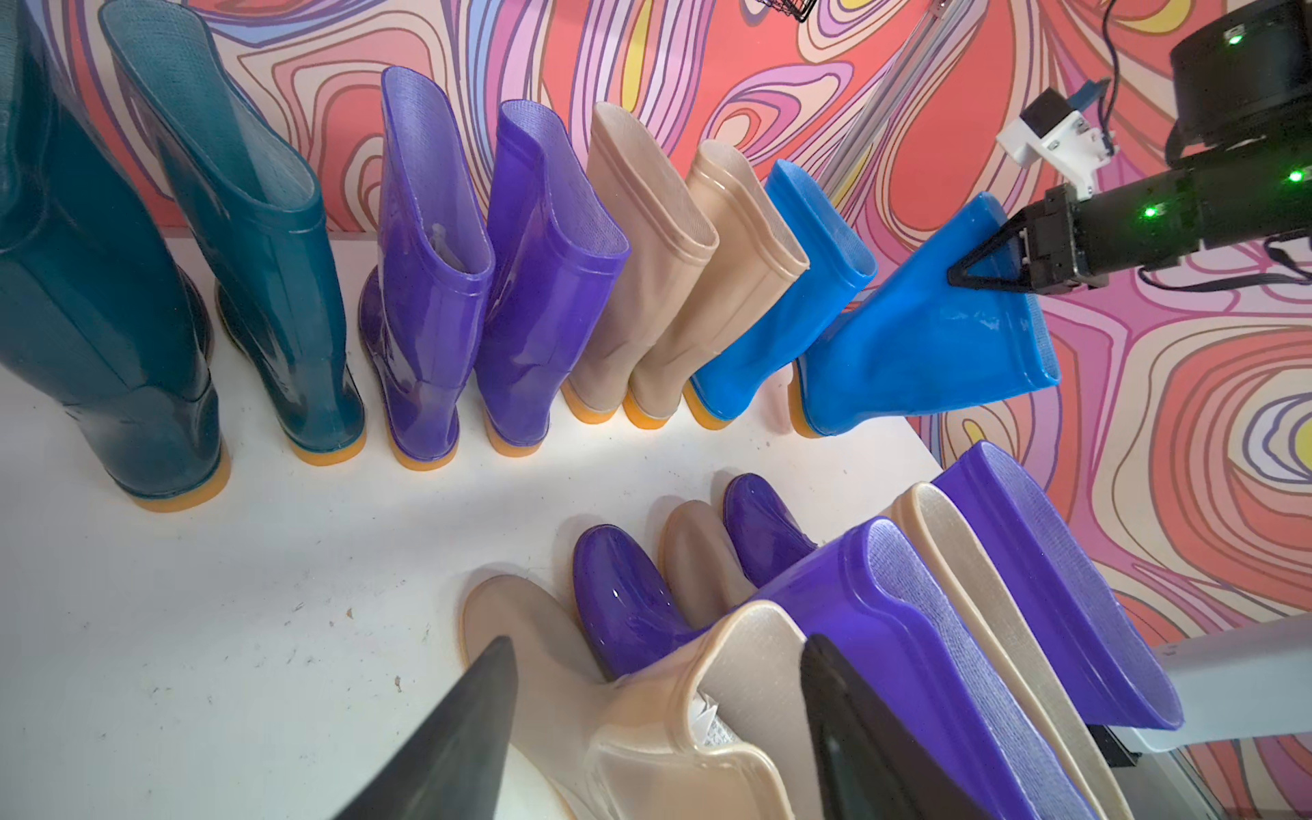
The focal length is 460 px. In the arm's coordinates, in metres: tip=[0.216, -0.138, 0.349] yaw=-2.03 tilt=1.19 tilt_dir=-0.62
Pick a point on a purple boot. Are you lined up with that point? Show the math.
Purple boot: pixel (430, 280)
Going straight down, the gripper lands at: (481, 764)
Gap right in the image ≈ -0.095 m
Gap up in the image ≈ 0.179 m
Image right, in the arm's axes = (cos(yaw), sin(yaw)) = (cos(-2.03), sin(-2.03)) = (-0.443, -0.896)
Image up, in the arm's axes = (-sin(yaw), cos(yaw)) = (0.896, -0.443)
Move = gap right · image right + gap up · image up = -0.095 · (-0.443, -0.896) + 0.179 · (0.896, -0.443) = (0.202, 0.006) m
New position = tip + move = (0.216, -0.138) + (0.202, 0.006) = (0.418, -0.132) m
Distance to move = √(0.202² + 0.006²) = 0.202 m
Lined up (within 0.02 m)? 0.202 ≥ 0.02, so no
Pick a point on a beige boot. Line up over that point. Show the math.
Beige boot: pixel (758, 260)
Going straight down, the gripper lands at: (481, 764)
Gap right in the image ≈ 0.123 m
Gap up in the image ≈ 0.308 m
Image right, in the arm's axes = (cos(yaw), sin(yaw)) = (cos(-2.03), sin(-2.03)) = (-0.443, -0.896)
Image up, in the arm's axes = (-sin(yaw), cos(yaw)) = (0.896, -0.443)
Move = gap right · image right + gap up · image up = 0.123 · (-0.443, -0.896) + 0.308 · (0.896, -0.443) = (0.221, -0.247) m
New position = tip + move = (0.216, -0.138) + (0.221, -0.247) = (0.437, -0.385) m
Distance to move = √(0.221² + (-0.247)²) = 0.331 m
Lined up to begin with (within 0.02 m)? 0.331 ≥ 0.02, so no
